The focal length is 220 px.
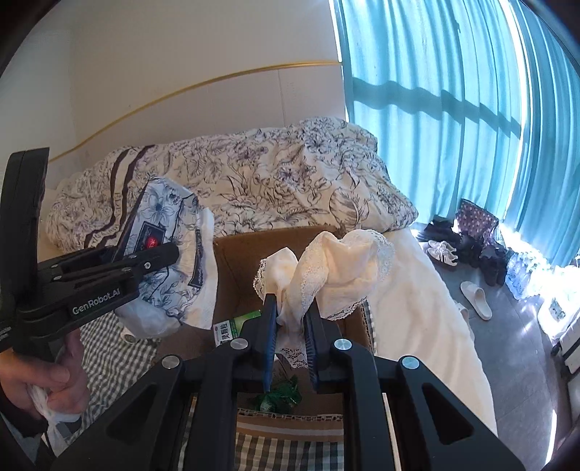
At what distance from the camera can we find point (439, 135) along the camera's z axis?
1040mm

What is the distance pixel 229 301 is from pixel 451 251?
1.412m

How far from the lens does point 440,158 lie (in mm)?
1133

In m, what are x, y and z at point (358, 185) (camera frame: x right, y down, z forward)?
(0.165, -0.139, 0.513)

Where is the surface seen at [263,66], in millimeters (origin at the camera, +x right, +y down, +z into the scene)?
(-135, -914, 884)

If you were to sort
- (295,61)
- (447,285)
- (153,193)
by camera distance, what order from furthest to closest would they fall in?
1. (447,285)
2. (295,61)
3. (153,193)

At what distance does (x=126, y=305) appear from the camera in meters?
0.124

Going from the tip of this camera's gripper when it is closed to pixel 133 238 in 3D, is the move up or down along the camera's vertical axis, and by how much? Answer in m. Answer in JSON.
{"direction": "up", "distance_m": 0.040}

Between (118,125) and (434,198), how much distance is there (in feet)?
7.405

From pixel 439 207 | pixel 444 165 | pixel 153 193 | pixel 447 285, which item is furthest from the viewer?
pixel 439 207

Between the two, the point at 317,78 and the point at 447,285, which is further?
the point at 447,285

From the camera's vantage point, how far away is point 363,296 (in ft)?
0.390

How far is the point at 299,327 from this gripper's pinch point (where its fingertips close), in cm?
2.6

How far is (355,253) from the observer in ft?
0.364

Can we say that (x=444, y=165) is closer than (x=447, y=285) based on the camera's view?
No

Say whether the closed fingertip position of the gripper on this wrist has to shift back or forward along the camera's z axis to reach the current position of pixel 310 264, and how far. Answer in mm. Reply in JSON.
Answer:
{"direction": "back", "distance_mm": 19}

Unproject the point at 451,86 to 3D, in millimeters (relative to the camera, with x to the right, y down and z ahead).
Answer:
(990, -966, 838)

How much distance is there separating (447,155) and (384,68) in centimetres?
68.8

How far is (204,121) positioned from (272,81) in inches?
17.14

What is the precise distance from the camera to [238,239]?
0.362m

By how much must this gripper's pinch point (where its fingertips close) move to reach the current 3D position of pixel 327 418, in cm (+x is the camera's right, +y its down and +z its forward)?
(2.7, 9.6, 0.1)

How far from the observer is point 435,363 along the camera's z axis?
0.845 ft

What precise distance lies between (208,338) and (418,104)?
1458mm

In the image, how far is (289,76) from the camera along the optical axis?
91.5cm

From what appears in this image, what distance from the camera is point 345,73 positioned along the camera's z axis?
903 millimetres

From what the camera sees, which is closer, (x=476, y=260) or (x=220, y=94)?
(x=220, y=94)

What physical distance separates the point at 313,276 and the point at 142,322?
0.133 m
